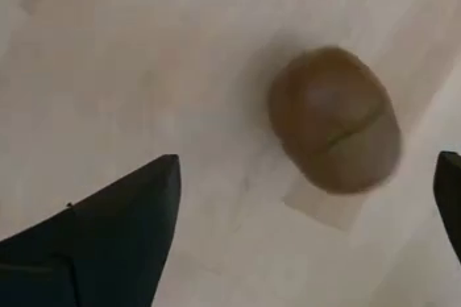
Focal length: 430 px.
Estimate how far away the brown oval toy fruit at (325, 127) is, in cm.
17.6
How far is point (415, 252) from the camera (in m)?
0.264
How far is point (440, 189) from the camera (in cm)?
10.2
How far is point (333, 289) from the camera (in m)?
0.247
